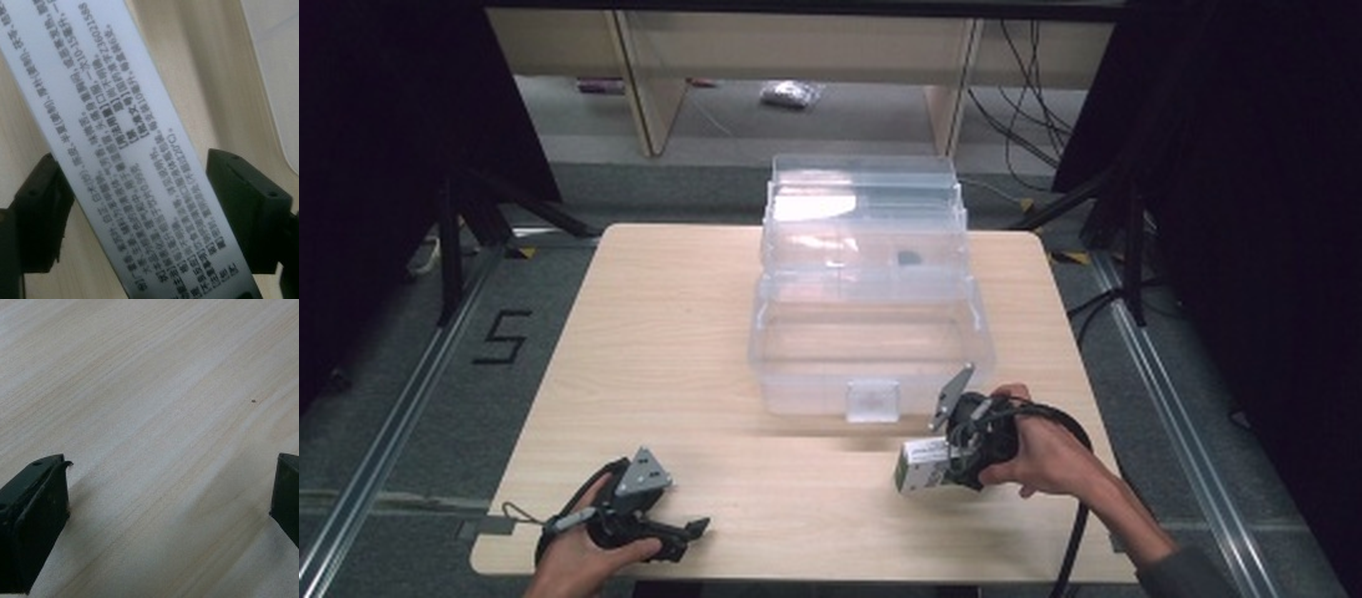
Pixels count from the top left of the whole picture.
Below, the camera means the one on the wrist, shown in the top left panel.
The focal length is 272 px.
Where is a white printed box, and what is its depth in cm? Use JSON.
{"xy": [125, 143], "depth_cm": 5.9}
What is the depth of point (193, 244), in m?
0.06
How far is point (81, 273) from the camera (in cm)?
15.6
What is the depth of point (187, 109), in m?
0.15
